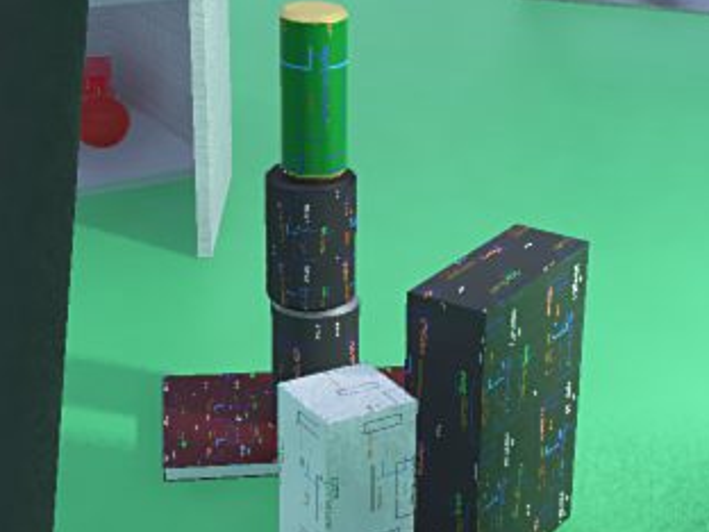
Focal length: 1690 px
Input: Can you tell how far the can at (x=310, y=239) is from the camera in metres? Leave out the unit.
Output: 1.37
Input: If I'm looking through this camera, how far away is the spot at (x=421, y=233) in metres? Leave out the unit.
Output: 1.89
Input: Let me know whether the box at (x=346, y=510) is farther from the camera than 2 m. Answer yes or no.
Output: No
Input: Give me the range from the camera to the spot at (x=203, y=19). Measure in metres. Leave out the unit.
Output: 1.72
